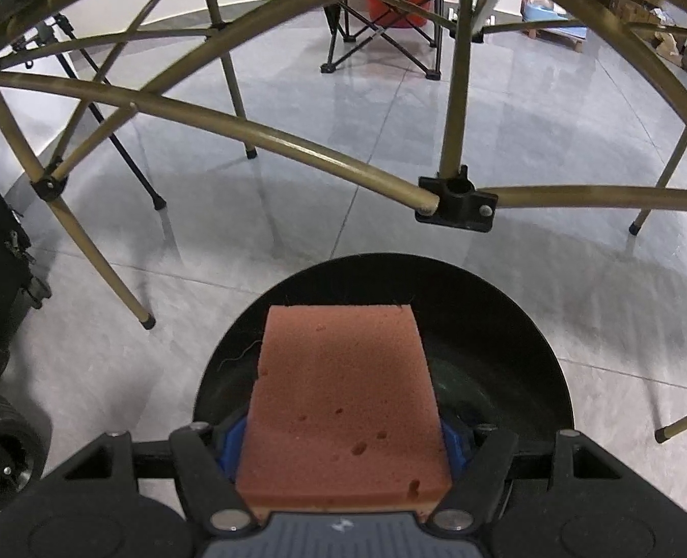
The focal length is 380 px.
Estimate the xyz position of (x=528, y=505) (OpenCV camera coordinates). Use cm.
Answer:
(3.3, 3.9, 5.1)

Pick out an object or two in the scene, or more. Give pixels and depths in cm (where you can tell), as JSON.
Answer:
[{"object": "round black trash bin", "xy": [521, 355], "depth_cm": 22.0}, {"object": "reddish-brown sponge", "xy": [344, 406], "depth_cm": 11.9}, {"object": "folding chair", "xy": [382, 18]}]

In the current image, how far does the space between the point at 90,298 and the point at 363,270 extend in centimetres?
59.3

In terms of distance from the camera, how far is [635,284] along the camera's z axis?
535 millimetres

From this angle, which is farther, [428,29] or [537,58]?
[428,29]

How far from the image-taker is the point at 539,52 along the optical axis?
1179 millimetres

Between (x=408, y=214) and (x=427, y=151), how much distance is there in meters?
0.198

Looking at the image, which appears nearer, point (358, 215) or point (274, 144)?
point (274, 144)

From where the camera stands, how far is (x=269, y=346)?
145 mm

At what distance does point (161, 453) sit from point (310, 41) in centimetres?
147.0

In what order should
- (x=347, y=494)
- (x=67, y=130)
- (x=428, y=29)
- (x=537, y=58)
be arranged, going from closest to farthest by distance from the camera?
1. (x=347, y=494)
2. (x=67, y=130)
3. (x=537, y=58)
4. (x=428, y=29)

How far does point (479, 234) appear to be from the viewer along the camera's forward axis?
60.8 cm

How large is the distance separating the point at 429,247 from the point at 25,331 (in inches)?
31.28

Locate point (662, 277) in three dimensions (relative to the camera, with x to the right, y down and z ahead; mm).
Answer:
(616, -25, 541)

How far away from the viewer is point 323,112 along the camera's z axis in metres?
0.865

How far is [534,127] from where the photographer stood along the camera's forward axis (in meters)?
0.814

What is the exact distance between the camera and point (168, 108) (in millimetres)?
197

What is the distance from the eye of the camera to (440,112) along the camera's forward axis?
2.776 ft
